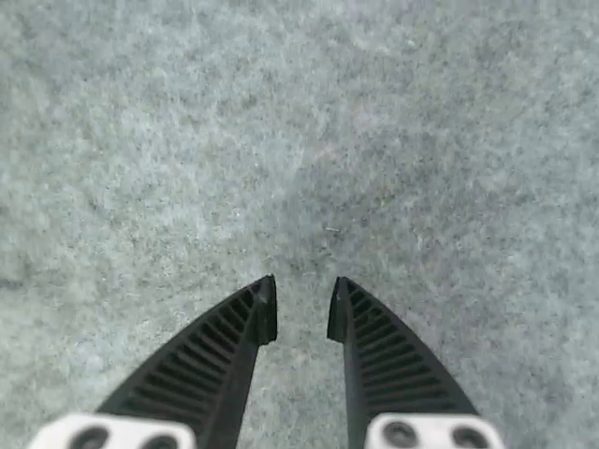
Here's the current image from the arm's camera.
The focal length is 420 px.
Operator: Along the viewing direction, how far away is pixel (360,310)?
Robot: I'd estimate 116 mm.
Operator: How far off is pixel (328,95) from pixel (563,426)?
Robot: approx 142 mm
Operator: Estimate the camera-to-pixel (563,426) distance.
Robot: Roughly 146 mm from the viewpoint.
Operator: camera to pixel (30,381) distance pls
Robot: 161 mm or so.
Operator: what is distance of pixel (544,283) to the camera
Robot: Maybe 148 mm.
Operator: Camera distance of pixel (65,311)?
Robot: The camera is 160 mm from pixel (65,311).
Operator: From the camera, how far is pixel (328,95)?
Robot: Approximately 155 mm.
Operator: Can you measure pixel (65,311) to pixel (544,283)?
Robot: Straight line: 173 mm.
